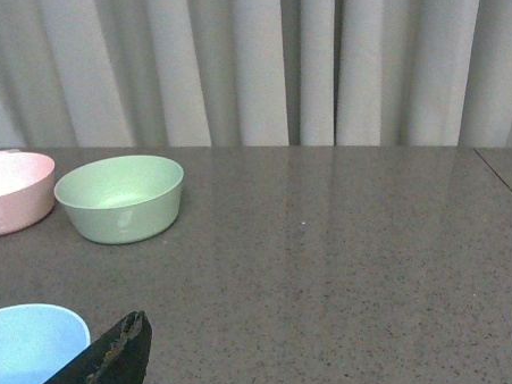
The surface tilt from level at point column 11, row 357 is 80°.
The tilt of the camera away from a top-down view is 64°.
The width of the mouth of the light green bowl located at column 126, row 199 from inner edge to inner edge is 114 millimetres.
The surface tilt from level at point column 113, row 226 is 77°.
